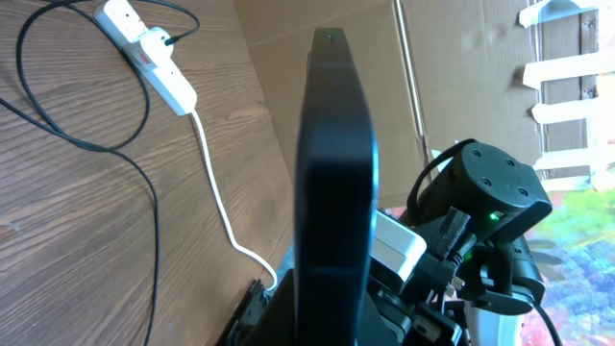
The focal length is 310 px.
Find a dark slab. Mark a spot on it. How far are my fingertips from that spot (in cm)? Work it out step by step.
Where the fingertips would meet: pixel (305, 283), depth ≈ 9.5 cm
Dark slab: pixel (334, 192), depth ≈ 4.4 cm
Forward = object depth − fingertip depth = 4.4 − 9.5 = -5.1 cm
Right of the fingertips ≈ 0.5 cm
Down from the fingertips ≈ -3.1 cm
Distance = √(forward² + right² + down²) = √((-5.1)² + 0.5² + (-3.1)²) = 6.0 cm
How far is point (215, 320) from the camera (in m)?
0.590
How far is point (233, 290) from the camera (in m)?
0.661
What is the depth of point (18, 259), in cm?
32.5
